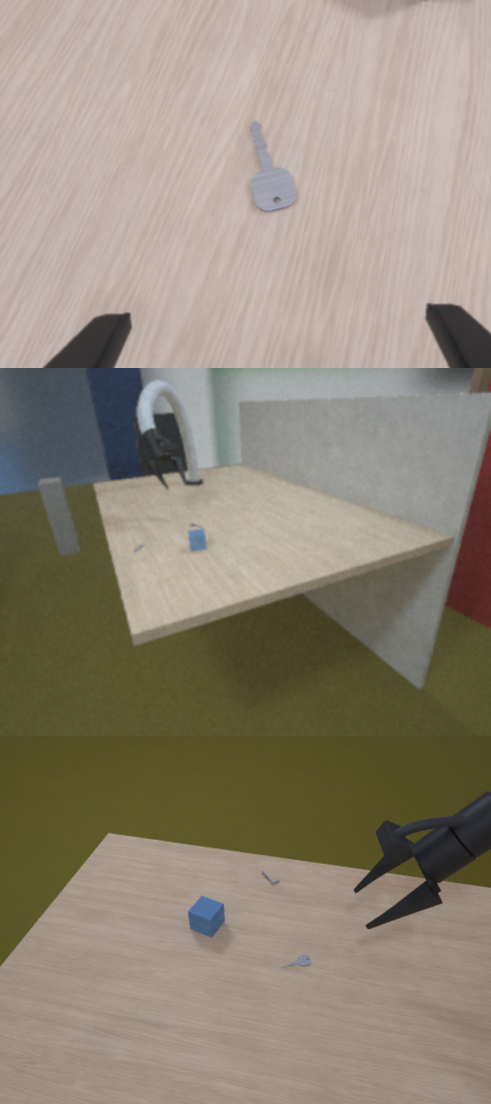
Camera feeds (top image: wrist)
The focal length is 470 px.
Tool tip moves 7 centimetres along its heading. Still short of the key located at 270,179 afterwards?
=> Yep.
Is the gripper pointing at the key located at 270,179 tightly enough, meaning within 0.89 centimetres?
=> Nope.
